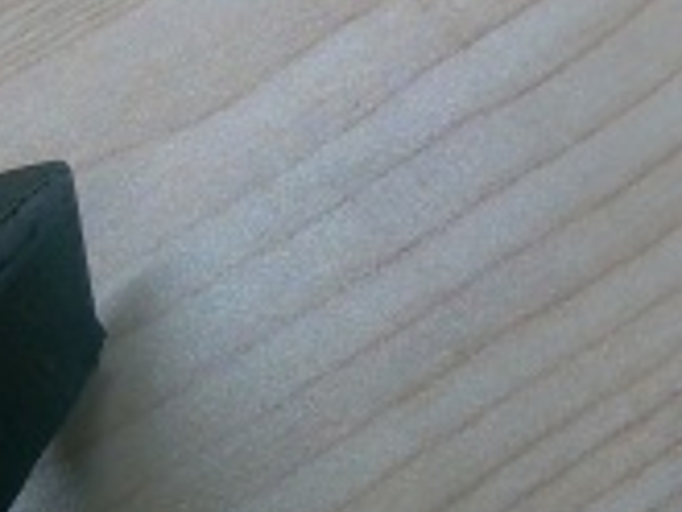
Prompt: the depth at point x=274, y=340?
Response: 10.1 cm

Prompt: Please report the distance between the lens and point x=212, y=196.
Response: 10.8 cm

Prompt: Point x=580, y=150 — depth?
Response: 10.6 cm

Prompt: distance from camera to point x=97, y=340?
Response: 10.2 cm

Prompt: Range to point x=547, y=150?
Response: 10.6 cm

